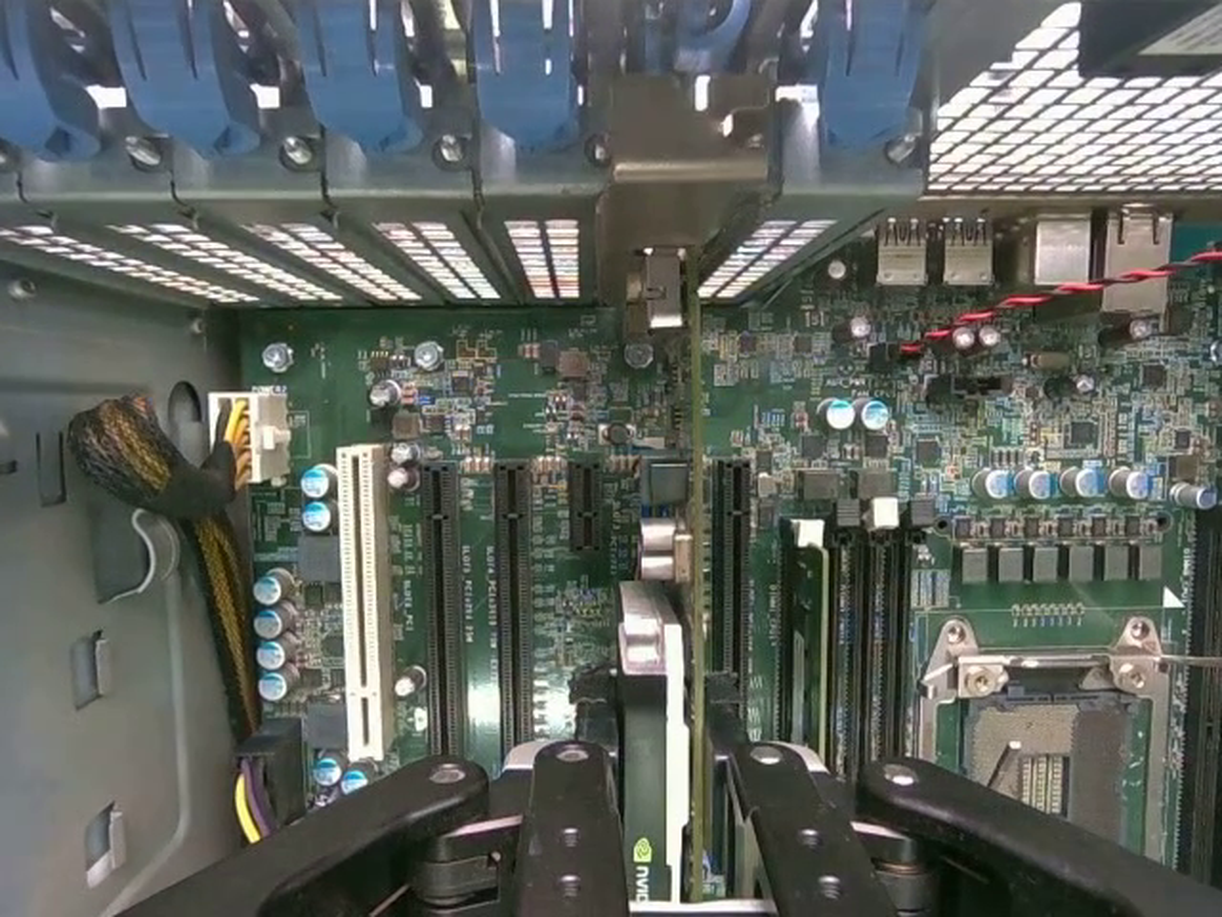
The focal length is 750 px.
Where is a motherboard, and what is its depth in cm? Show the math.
Location: (951, 539)
Opposite edges: (251, 499), (1196, 565)
Apparent span = √((1196 − 251)² + (565 − 499)²) = 947 px
Actual span ≈ 27.6 cm
Distance = focal length × actual span ÷ apparent span = 750 × 27.6 ÷ 947 = 21.9 cm
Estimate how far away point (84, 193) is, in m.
0.10
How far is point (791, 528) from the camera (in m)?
0.20
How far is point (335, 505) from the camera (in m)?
0.21
